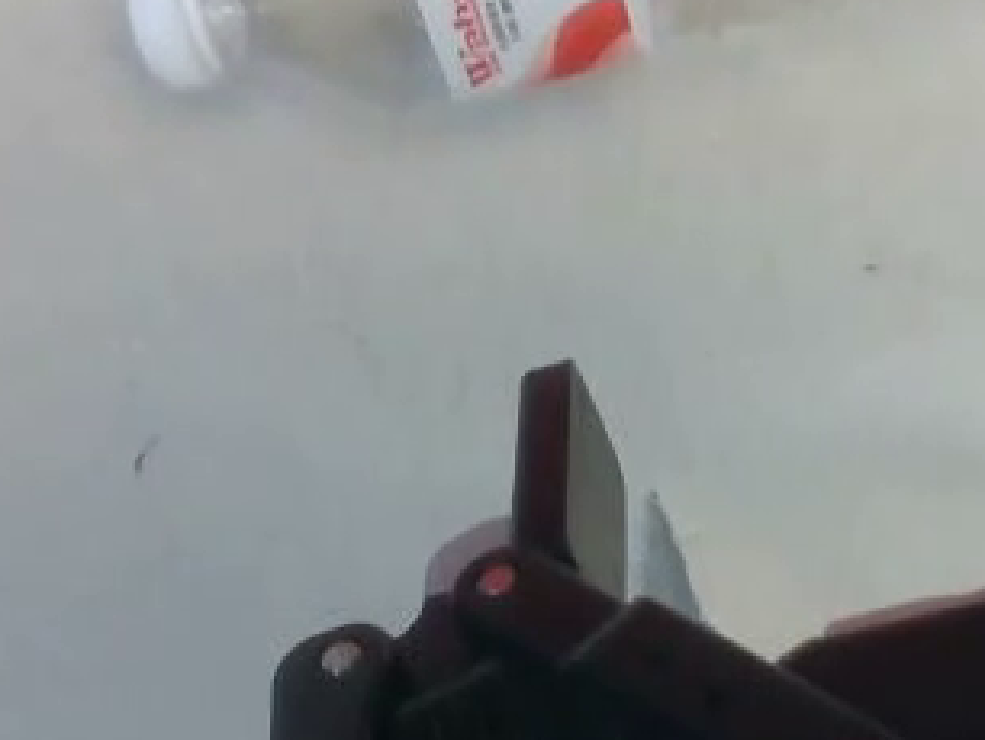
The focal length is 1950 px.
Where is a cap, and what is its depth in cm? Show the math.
Position in the image: (181, 49)
Opposite edges: (132, 36), (211, 10)
Size in the image = sqrt((211 - 132)**2 + (36 - 10)**2) = 83 px
True size ~ 2.1 cm
Depth = focal length * true size / size in the image = 1950 * 2.1 / 83 = 49.3 cm
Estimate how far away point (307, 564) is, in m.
0.624
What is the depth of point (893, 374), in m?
0.587
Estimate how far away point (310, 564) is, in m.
0.624
